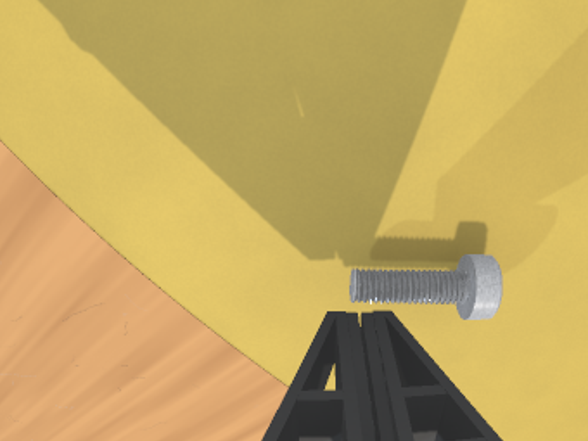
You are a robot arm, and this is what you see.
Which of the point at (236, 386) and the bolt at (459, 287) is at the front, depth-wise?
the bolt at (459, 287)
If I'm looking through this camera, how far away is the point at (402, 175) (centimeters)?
10.3 centimeters
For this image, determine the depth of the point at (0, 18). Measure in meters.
0.088 meters
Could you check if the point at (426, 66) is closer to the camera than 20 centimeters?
yes
